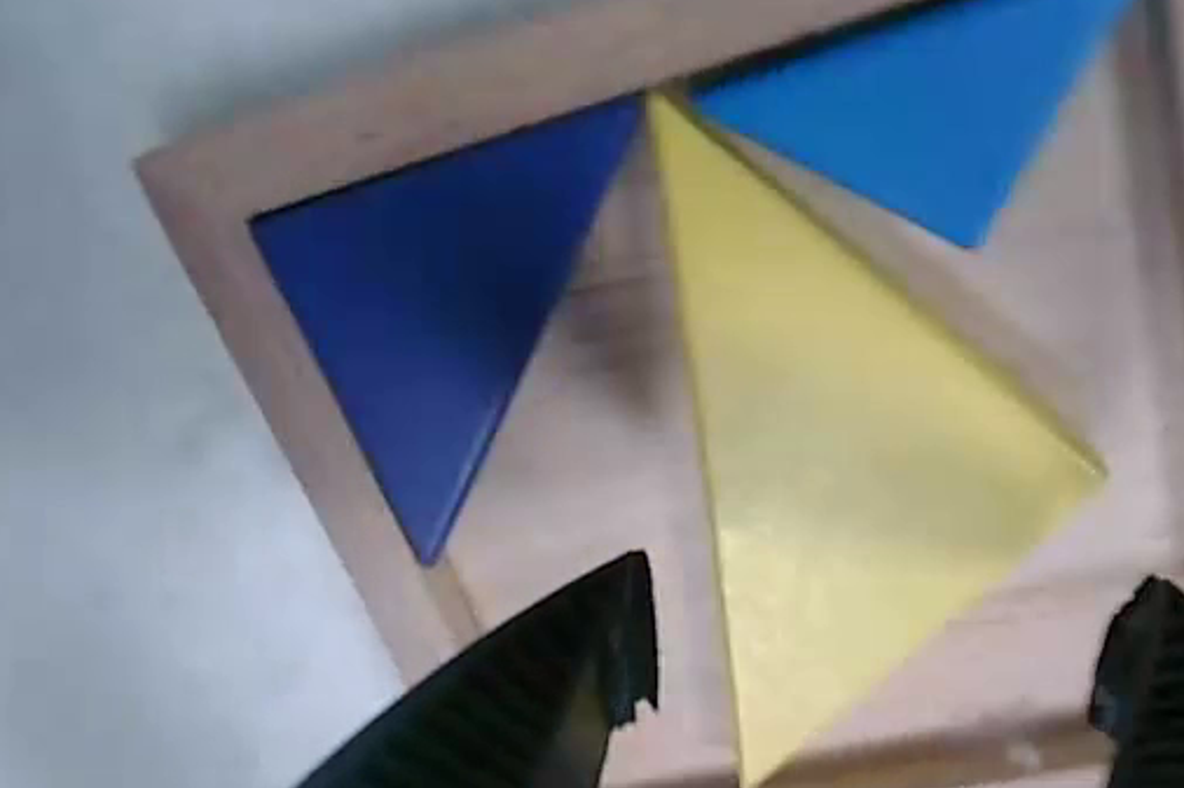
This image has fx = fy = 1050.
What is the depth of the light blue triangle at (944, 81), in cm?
11.6
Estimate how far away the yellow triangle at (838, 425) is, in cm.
13.8
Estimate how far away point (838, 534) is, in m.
0.146
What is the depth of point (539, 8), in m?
0.121
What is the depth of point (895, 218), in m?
0.131
